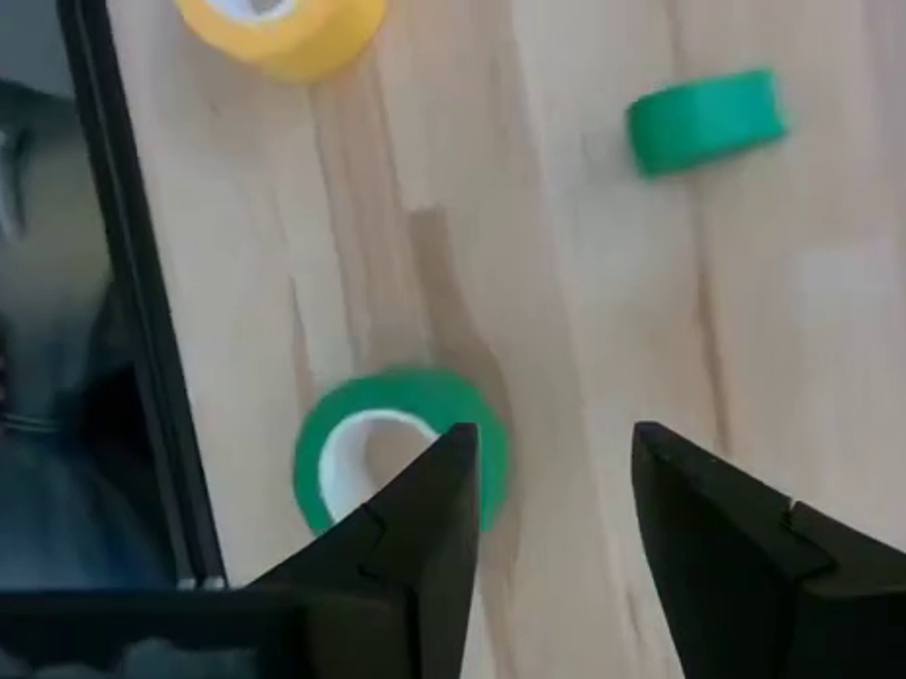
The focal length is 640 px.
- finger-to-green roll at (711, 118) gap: 9.6 centimetres
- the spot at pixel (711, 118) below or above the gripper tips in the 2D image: above
